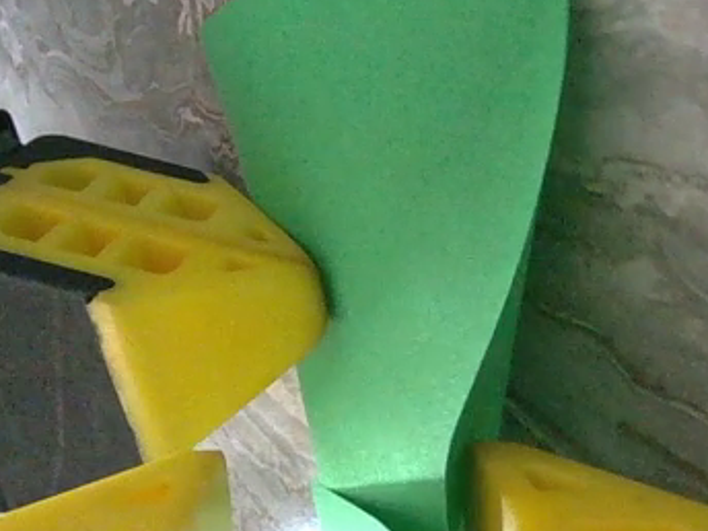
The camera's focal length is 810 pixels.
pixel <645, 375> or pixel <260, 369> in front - Pixel <645, 375>.
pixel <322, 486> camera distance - 17.1 cm.
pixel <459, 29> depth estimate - 9.8 cm.
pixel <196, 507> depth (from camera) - 7.9 cm.
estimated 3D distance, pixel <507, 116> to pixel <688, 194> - 2.4 cm.
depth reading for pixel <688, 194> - 8.3 cm.
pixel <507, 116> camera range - 9.8 cm.
